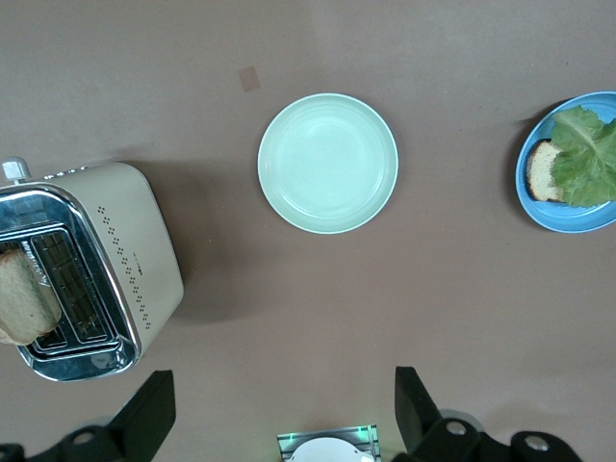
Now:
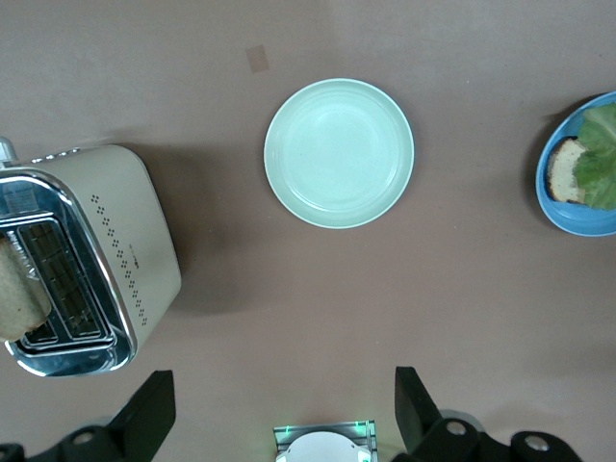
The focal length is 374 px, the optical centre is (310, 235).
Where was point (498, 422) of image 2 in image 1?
[498, 422]
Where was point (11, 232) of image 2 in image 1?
[25, 242]
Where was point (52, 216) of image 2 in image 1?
[62, 226]
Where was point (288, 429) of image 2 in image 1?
[292, 436]
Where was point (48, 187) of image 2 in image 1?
[59, 199]
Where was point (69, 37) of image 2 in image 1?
[78, 66]
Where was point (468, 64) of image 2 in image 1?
[444, 76]
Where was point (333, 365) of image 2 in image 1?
[333, 369]
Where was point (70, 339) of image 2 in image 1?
[79, 342]
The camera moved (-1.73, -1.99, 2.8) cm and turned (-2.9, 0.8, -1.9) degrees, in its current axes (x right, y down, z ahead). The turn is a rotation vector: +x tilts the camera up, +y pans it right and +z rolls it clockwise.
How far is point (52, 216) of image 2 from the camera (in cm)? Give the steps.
Match in image 1: (62, 226)
Lens distortion: small
Without the rotation = (62, 226) rotated by (2.9, -0.8, 1.9) degrees = (54, 198)
Parallax in y = 198 - 216 = -18 px
Pixels from centre = 198 - 235 = -37 px
Depth = (focal length × move down - pixels from centre × move ahead) / parallax = (374 × (-1.99) - (-37) × 2.8) / (-18) = (-744.26 - (-103.6)) / (-18) = -640.66 / (-18) = 35.6 cm
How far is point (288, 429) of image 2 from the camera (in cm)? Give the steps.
Match in image 1: (292, 436)
Lens distortion: small
Without the rotation = (292, 436) rotated by (2.9, -0.8, 1.9) degrees = (281, 412)
Parallax in y = 412 - 429 = -17 px
Pixels from centre = 412 - 235 = 177 px
Depth = (focal length × move down - pixels from centre × move ahead) / parallax = (374 × (-1.99) - 177 × 2.8) / (-17) = (-744.26 - 495.6) / (-17) = -1239.86 / (-17) = 72.9 cm
